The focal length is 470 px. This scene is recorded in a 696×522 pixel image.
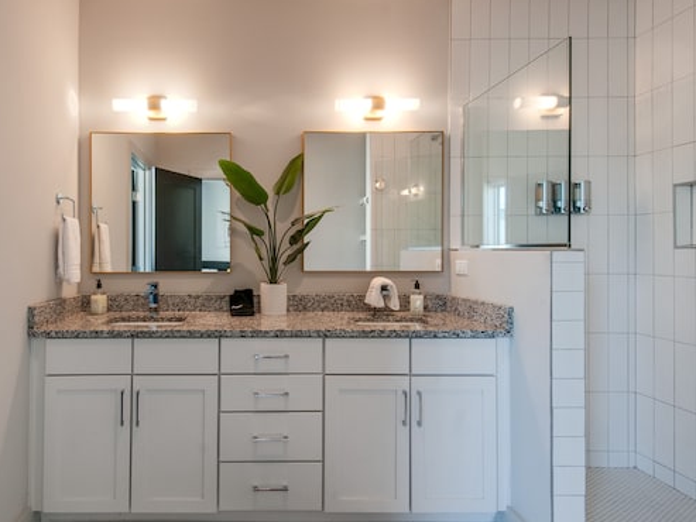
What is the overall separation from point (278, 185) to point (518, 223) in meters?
1.18

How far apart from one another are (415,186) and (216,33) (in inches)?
52.8

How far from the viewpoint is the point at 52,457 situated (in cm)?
185

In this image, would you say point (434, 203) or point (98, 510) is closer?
point (98, 510)

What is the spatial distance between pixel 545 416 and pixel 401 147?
4.90 feet

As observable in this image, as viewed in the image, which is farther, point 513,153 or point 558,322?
point 513,153

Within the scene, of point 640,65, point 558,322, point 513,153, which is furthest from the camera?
point 640,65

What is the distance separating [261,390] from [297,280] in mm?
767

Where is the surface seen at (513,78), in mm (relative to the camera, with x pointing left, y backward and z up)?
(-709, -2095, 788)

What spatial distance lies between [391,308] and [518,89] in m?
1.13

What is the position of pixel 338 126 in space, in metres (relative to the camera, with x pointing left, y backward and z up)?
(0.06, -2.56, 0.72)

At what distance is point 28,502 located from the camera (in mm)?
1831

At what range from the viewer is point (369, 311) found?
2.53 m

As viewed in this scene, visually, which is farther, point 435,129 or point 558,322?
point 435,129

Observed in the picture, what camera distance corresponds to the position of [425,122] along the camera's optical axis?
2601 mm

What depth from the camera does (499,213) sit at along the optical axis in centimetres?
217

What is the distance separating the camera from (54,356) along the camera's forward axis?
187 cm

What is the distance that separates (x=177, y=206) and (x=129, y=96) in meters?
0.64

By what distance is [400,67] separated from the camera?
2589 millimetres

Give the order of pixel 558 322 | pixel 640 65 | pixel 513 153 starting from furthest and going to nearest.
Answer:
pixel 640 65
pixel 513 153
pixel 558 322

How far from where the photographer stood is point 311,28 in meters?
2.55

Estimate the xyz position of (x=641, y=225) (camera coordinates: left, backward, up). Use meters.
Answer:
(-1.53, -2.55, 0.19)

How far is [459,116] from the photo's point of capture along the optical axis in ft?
8.52
